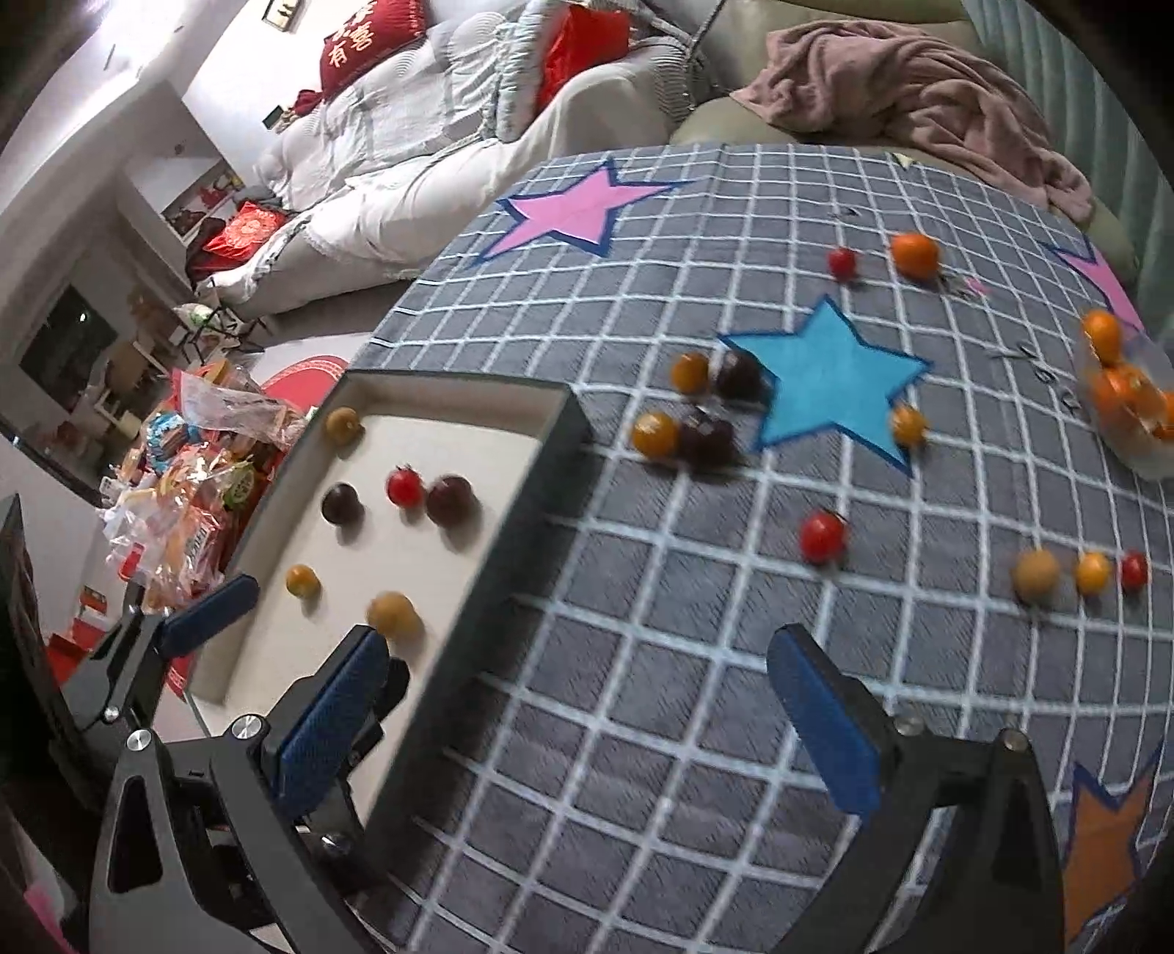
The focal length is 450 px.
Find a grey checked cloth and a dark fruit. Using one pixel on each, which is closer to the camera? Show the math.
Grey checked cloth: pixel (625, 793), depth ≈ 15.7 cm
Dark fruit: pixel (450, 498), depth ≈ 22.8 cm
Depths: 15.7 < 22.8
Answer: grey checked cloth
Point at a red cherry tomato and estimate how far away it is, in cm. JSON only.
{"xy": [825, 531], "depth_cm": 16.7}
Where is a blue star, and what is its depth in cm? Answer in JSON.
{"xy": [833, 379], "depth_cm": 21.4}
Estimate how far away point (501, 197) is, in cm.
47.1
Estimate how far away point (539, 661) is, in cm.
19.6
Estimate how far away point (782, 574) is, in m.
0.18
